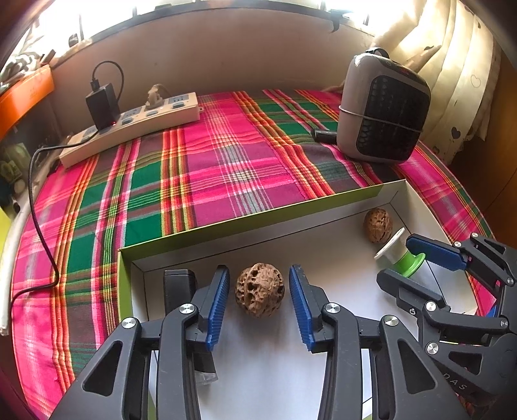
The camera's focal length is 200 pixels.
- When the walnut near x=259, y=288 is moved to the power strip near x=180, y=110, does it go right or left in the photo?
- Left.
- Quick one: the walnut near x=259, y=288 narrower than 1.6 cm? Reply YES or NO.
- NO.
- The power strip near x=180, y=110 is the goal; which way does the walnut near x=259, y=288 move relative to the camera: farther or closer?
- Farther.
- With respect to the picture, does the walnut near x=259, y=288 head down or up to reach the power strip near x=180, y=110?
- Up.
